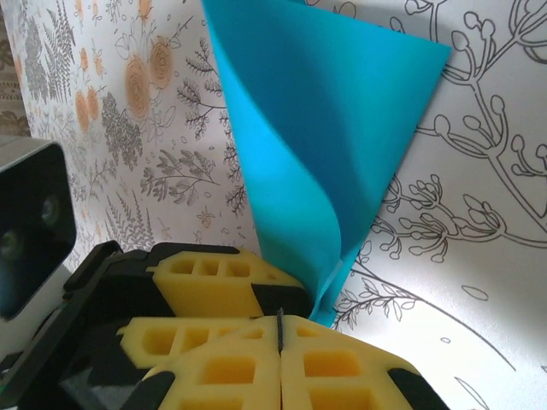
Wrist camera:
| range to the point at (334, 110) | 10.4 cm. |
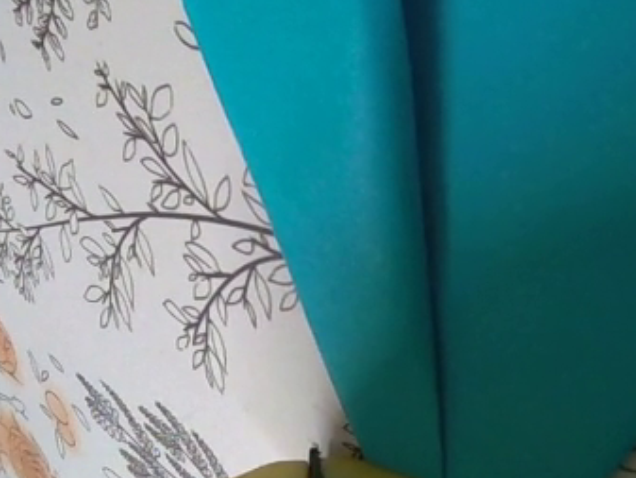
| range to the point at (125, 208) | 10.8 cm. |
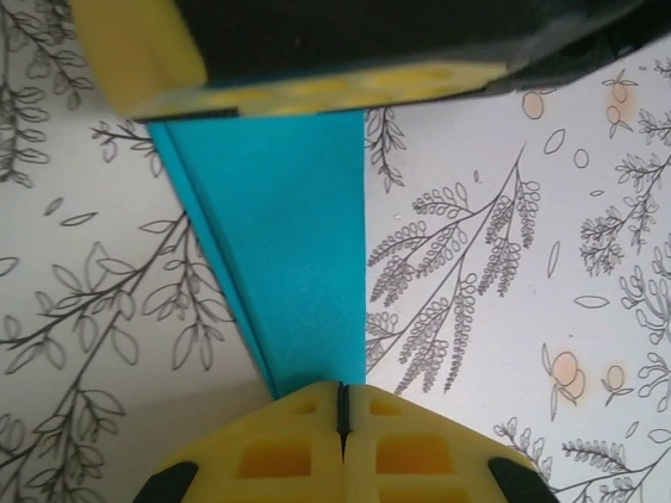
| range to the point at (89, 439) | 7.9 cm. |
